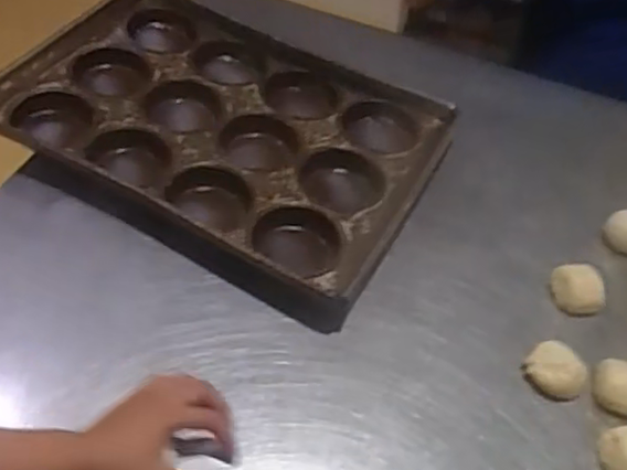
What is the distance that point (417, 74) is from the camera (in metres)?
1.195

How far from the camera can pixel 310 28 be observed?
1251mm

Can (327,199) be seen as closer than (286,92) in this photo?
Yes

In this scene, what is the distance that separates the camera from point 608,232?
89.2 centimetres

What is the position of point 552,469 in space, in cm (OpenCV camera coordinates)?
(22.7, 22.3, 70.6)

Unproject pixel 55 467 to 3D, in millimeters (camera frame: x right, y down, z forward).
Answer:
(-211, 190, 576)

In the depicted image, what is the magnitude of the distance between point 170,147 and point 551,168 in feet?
1.741

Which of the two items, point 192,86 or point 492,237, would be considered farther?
point 192,86

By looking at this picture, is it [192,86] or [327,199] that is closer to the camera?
[327,199]

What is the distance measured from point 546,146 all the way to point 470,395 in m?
0.475

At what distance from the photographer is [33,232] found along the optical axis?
2.744 feet

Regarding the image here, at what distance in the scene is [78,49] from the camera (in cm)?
103.5

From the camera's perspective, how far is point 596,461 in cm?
71.9

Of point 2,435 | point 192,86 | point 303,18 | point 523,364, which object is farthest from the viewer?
point 303,18

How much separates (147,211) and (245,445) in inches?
12.10

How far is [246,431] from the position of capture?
0.690 m

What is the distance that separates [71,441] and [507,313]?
0.483m

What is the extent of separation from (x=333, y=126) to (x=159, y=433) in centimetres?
50.3

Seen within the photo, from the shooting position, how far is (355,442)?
694 mm

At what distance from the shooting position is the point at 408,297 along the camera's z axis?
831mm

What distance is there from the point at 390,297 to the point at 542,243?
21.3 centimetres

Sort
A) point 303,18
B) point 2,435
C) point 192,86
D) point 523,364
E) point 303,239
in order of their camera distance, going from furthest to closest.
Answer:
point 303,18
point 192,86
point 303,239
point 523,364
point 2,435

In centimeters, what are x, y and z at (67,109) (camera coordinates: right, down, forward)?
(-33.3, -17.0, 94.4)
